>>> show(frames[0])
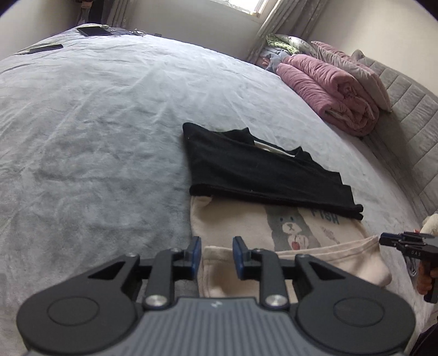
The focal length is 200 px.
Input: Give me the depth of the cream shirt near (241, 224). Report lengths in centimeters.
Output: 24.7
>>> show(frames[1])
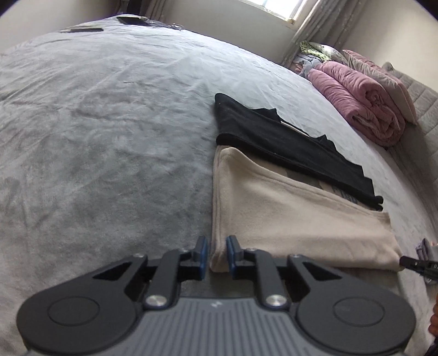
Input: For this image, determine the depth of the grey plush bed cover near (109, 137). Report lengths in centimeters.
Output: 20.3
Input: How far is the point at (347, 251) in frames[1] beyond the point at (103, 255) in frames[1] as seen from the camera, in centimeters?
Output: 6.1
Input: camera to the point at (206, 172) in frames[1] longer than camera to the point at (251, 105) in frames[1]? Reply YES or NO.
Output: NO.
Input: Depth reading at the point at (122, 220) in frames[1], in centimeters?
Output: 15.2
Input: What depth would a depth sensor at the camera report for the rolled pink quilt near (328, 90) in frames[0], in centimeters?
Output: 88.9
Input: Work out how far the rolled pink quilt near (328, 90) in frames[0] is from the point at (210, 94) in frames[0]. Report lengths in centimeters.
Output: 78.6
